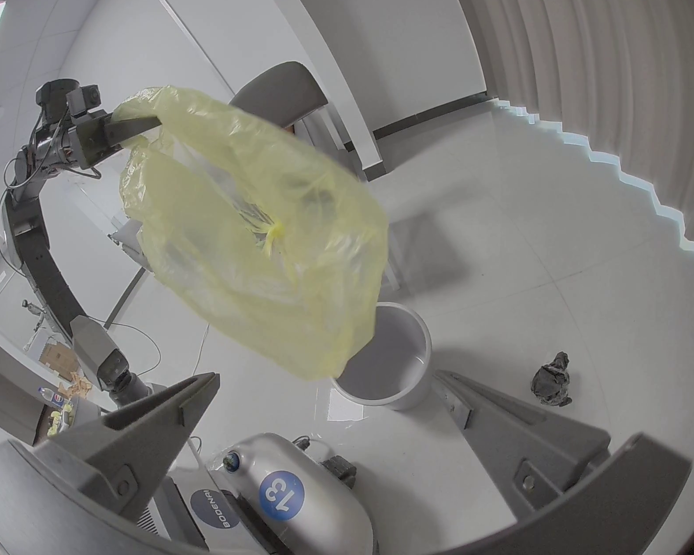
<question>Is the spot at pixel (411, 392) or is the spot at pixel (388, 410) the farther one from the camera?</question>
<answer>The spot at pixel (388, 410) is the farther one.</answer>
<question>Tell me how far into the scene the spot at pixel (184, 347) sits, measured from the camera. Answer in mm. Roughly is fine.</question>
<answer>Looks like 1155 mm.</answer>
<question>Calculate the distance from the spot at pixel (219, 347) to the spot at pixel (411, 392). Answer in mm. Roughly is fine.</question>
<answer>Best guess: 1005 mm.</answer>
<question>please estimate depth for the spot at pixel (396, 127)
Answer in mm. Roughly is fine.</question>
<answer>Estimated at 1768 mm.</answer>
